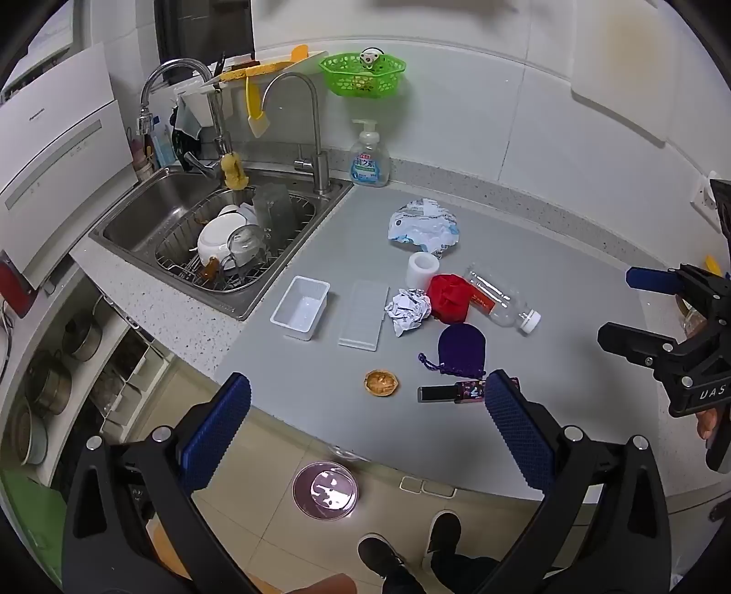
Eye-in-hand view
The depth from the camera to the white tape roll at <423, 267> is 40 cm.
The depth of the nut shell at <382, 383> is 32 cm.
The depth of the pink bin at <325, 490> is 84 cm.
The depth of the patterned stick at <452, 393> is 30 cm.
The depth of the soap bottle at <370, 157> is 53 cm.
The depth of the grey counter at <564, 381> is 31 cm.
